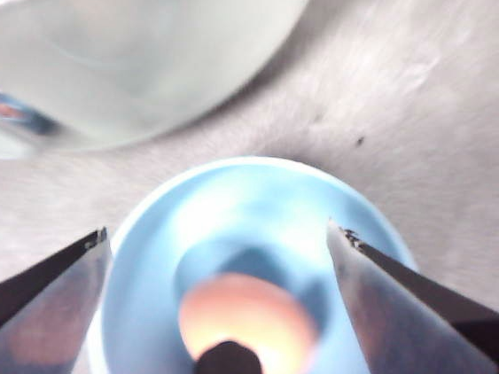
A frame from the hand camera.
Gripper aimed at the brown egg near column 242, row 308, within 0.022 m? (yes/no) no
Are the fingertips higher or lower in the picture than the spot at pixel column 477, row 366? higher
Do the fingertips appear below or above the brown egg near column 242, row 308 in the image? above
